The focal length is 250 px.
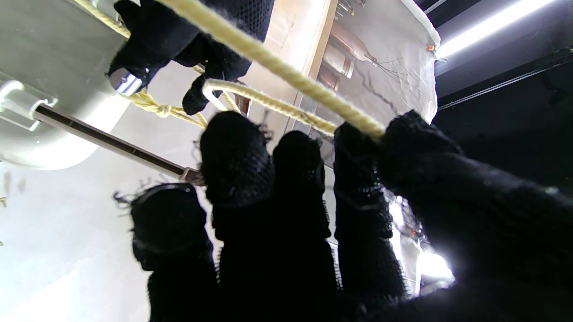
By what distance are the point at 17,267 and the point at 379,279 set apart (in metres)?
0.526

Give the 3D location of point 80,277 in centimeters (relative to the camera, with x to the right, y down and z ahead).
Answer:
(-33.6, 18.5, 39.7)

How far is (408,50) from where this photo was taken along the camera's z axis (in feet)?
2.876

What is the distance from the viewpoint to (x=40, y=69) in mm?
185

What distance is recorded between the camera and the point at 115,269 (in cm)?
42.5

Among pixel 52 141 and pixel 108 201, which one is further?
pixel 108 201

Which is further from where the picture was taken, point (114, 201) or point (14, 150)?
point (114, 201)

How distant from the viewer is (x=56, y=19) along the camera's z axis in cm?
19.9

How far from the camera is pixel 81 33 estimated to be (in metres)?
0.207

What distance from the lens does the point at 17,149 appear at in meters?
0.179

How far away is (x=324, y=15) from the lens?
737 millimetres

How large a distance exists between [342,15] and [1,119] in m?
0.840

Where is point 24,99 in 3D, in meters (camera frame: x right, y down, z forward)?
(-0.178, -0.045, 0.165)

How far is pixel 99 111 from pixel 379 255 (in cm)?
24.7

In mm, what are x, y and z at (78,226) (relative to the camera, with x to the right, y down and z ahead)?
(-344, 102, 404)

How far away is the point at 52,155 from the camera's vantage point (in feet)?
0.644

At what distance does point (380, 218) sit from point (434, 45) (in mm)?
1140

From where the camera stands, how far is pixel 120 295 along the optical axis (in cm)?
42.6

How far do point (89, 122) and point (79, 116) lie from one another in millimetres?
10

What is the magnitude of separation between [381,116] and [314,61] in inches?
10.30

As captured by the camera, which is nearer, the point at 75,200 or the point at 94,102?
the point at 94,102
